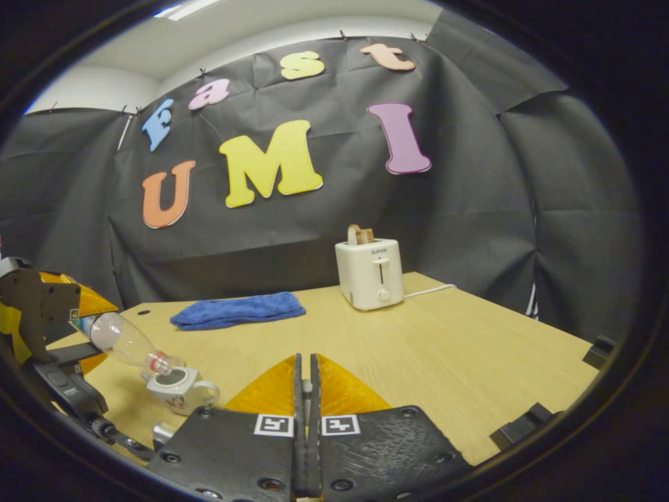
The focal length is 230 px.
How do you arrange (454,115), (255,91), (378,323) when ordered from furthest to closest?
(255,91)
(454,115)
(378,323)

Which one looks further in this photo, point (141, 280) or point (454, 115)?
point (141, 280)

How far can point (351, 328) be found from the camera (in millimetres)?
416

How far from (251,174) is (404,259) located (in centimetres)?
63.4

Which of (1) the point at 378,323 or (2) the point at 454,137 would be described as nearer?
(1) the point at 378,323

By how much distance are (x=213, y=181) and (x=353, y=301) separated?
2.334ft

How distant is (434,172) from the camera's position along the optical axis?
0.633m

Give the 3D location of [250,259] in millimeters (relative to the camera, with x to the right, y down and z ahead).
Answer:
(-288, 33, 726)

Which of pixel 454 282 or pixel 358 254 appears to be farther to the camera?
pixel 454 282

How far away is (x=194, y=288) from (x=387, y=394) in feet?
2.677

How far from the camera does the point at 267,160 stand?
718 millimetres

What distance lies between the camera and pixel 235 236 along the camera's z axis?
0.726 m

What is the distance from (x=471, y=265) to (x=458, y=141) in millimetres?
478

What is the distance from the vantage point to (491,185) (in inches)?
23.20

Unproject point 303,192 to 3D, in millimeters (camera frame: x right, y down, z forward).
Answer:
(-100, -220, 713)

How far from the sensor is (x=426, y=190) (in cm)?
65.3

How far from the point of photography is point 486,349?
243mm

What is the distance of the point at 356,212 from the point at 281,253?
0.289m

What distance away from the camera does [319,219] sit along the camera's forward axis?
707 millimetres

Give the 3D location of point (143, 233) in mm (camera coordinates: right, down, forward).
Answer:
(-846, -100, 728)

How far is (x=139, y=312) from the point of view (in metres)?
0.568

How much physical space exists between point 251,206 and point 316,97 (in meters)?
0.568

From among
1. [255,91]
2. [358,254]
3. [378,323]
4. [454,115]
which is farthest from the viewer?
[255,91]
